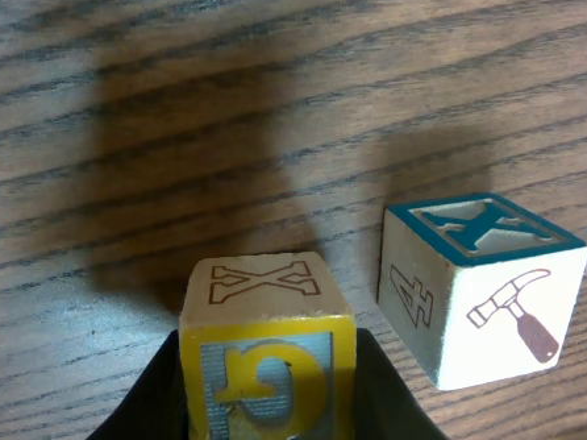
Operator: Does the block at pixel (482, 264) measure wider than 30 mm across?
Robot: yep
